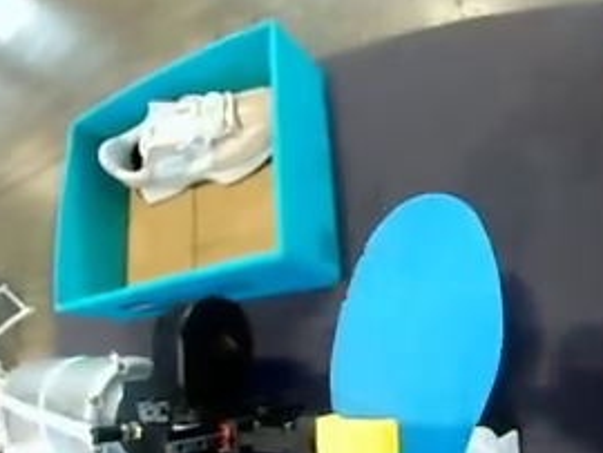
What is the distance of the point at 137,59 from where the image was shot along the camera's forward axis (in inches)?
88.40

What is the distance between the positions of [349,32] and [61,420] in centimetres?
169.1

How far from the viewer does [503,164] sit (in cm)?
50.0

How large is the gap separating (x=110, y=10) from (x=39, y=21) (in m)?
1.158

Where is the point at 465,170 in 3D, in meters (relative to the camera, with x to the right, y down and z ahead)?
(0.186, -0.070, 0.518)

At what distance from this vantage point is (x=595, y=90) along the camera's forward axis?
18.55 inches

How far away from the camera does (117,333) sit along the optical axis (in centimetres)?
70.5

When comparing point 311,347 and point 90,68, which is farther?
point 90,68

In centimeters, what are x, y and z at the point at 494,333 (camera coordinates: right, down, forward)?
(9.4, 5.0, 21.0)

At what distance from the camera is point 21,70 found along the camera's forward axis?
3029mm

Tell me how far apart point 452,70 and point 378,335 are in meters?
0.443

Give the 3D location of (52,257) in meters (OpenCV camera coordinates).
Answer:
(-1.276, 0.099, 2.174)

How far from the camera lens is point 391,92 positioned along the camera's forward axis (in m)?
0.589

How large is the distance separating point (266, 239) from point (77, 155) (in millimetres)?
335

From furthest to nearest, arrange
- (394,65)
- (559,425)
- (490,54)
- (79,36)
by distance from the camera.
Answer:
(79,36)
(394,65)
(490,54)
(559,425)

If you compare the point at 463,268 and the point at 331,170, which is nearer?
the point at 463,268

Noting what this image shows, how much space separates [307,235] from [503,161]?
0.239 m

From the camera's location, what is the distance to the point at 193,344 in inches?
10.32

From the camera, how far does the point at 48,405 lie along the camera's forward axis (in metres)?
0.303

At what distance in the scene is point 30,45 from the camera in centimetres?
309.2

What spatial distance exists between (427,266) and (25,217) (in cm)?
273.3

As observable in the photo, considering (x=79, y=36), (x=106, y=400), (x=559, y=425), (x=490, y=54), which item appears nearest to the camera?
(x=106, y=400)

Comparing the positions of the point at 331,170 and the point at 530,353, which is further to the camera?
the point at 331,170
